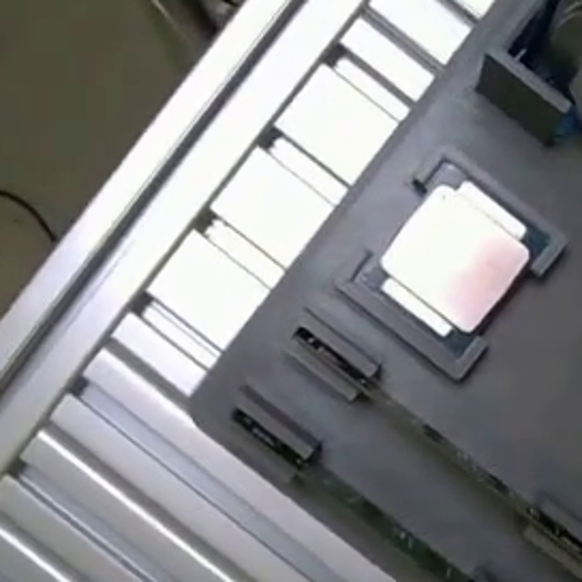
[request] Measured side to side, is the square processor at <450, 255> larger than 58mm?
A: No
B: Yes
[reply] A
